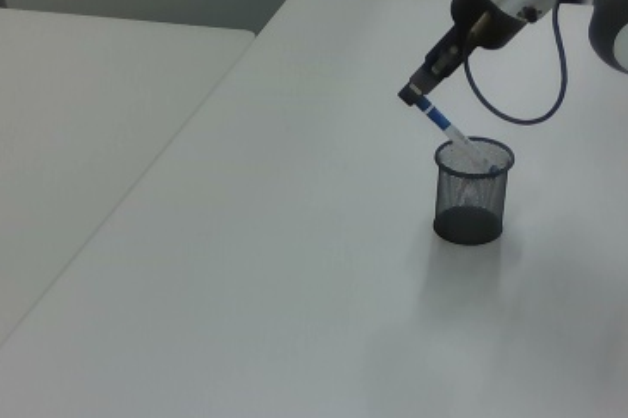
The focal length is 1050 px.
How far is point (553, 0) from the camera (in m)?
1.026
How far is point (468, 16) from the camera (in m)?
1.071
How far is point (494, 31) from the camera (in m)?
1.068
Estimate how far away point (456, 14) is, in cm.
108.4
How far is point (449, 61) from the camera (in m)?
1.112
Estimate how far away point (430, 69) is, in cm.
109.9
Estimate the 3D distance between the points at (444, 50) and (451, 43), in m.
0.010
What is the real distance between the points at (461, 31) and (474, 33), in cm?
1.3
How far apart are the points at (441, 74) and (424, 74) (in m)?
0.025
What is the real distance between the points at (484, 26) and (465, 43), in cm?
2.9
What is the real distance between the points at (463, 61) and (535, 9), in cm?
11.0
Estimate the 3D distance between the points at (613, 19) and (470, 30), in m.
0.173
